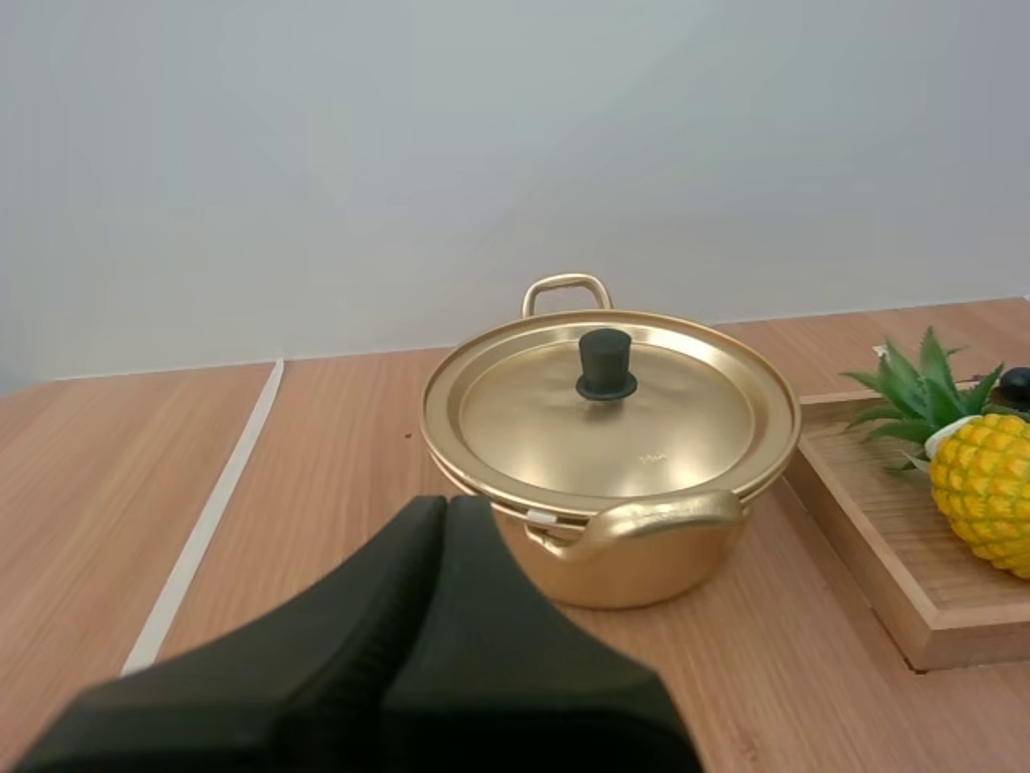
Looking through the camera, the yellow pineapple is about 25.6cm away.
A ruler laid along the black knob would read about 3.3cm.
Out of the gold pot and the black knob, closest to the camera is the gold pot.
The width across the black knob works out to 2.1cm.
